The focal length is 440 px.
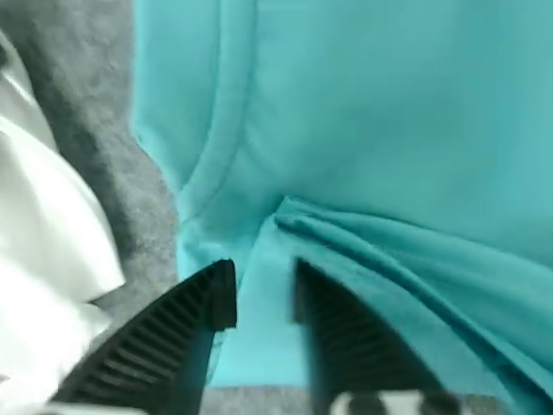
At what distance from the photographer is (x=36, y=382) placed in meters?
0.132

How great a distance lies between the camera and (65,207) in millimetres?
131

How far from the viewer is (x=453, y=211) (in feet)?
0.435

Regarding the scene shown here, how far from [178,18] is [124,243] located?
0.243 ft

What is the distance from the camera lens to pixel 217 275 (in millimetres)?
120

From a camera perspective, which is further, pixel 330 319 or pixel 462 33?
pixel 462 33

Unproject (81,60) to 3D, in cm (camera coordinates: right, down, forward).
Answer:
(-5.9, -4.4, 13.1)

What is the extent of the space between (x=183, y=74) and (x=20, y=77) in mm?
46

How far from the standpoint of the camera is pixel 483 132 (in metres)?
0.129

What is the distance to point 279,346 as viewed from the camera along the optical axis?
137mm

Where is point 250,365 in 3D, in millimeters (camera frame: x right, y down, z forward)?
(-8, 50, 140)

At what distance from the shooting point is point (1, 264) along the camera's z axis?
0.396 ft

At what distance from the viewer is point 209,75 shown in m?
0.124

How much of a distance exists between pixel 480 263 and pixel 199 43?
10.3 centimetres

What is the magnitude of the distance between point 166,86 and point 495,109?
0.094 metres

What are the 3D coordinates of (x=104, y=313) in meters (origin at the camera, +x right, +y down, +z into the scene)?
(-0.055, 0.034, 0.141)

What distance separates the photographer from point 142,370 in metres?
0.088

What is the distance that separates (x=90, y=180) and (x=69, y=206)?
0.014 metres

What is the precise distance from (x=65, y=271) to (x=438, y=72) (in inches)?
4.87

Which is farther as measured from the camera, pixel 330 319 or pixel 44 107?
pixel 44 107

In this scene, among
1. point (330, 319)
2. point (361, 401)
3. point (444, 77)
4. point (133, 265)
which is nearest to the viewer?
point (361, 401)

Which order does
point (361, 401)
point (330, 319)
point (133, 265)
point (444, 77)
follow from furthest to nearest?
1. point (133, 265)
2. point (444, 77)
3. point (330, 319)
4. point (361, 401)

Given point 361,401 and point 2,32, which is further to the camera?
point 2,32
